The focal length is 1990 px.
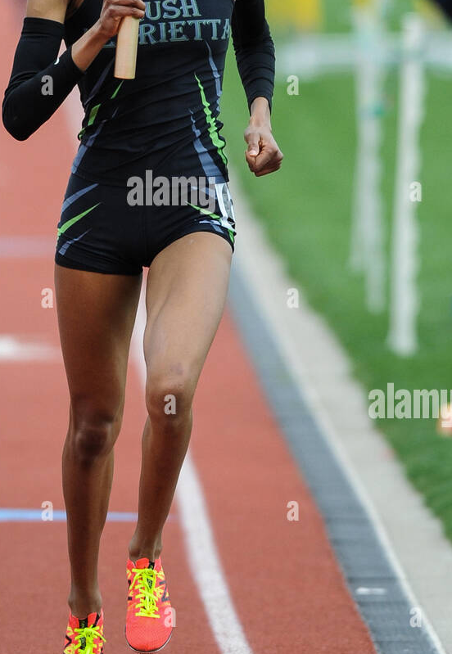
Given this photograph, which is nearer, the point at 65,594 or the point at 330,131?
the point at 65,594

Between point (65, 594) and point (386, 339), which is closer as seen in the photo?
point (65, 594)

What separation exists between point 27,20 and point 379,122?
12.4m

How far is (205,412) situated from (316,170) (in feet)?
22.4

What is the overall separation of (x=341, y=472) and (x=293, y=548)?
1.04 m

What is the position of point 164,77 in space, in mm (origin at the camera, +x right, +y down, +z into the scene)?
(-156, -630, 5008)

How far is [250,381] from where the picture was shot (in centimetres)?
993

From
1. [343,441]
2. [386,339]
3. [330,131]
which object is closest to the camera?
[343,441]

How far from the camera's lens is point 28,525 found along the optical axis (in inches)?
289

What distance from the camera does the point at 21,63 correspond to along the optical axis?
4.94 meters

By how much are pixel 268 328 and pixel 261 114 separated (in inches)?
228

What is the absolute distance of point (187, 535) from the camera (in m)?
7.26

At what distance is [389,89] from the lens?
61.0ft

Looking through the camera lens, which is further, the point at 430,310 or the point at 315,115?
the point at 315,115

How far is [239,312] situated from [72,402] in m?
6.35

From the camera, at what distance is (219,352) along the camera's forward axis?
34.8ft

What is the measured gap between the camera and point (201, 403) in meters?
9.43

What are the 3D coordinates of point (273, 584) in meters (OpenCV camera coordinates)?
(0.16, 0.86, 6.70)

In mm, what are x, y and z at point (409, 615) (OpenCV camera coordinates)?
(571, 899, 6303)

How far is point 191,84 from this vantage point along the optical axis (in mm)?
5058

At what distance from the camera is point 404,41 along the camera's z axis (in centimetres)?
966

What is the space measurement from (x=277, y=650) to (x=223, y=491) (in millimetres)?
1991

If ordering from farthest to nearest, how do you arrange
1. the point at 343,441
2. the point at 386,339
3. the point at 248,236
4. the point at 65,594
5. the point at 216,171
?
1. the point at 248,236
2. the point at 386,339
3. the point at 343,441
4. the point at 65,594
5. the point at 216,171
